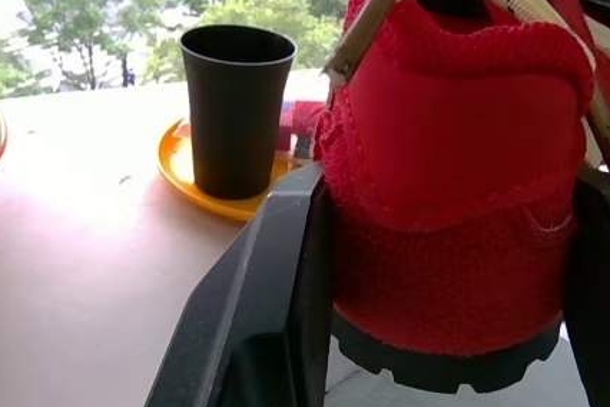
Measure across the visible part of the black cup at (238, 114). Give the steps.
Actual size ≈ 12.3 cm
Edges: (238, 26), (238, 198)
Apparent size = 198 - 26 = 172 px
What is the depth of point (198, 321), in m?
0.065
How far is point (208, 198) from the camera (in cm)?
40.2
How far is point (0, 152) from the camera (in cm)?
29.7
